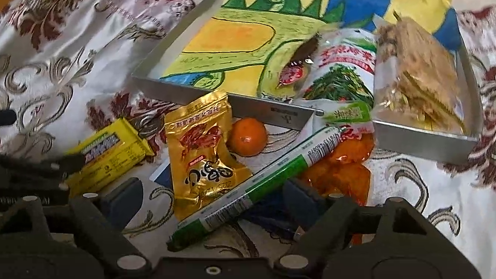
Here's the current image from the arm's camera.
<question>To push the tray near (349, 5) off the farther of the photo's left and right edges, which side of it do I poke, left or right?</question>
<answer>Right</answer>
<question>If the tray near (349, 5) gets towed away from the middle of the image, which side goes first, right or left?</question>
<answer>Right</answer>
